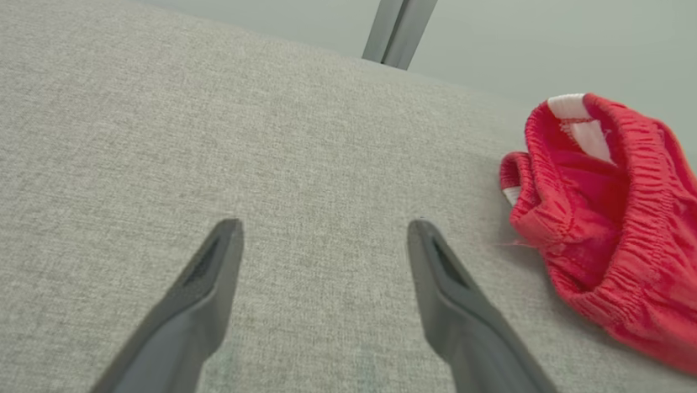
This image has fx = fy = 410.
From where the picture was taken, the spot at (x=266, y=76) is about 26.8 cm away.
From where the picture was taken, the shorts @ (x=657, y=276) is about 16.5 cm away.
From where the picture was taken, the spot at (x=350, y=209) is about 19.5 cm away.
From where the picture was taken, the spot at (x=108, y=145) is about 17.9 cm away.
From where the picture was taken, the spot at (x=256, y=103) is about 23.7 cm away.
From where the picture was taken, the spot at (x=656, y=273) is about 16.5 cm away.
